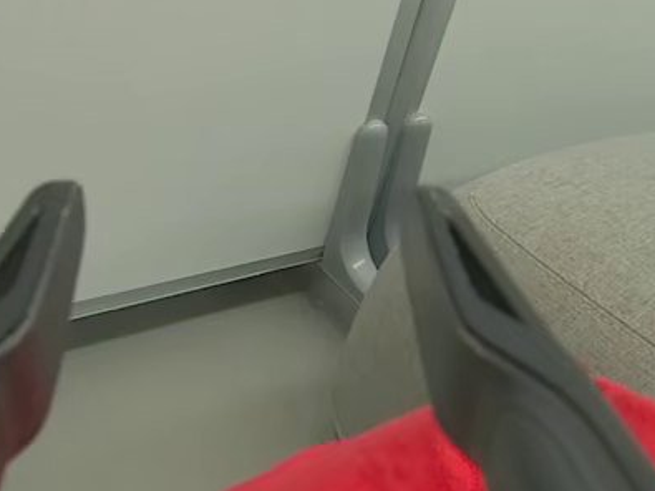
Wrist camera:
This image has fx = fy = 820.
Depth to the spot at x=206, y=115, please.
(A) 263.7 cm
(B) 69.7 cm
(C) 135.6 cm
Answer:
(B)
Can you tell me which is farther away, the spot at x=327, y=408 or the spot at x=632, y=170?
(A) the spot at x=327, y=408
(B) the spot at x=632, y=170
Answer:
(A)
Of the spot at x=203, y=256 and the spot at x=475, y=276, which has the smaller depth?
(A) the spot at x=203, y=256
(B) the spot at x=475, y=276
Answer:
(B)
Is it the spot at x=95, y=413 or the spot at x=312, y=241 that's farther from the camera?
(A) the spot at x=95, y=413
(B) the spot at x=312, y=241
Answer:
(B)
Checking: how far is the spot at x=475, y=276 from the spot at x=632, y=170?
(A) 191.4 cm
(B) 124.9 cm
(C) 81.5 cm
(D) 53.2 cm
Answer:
(D)
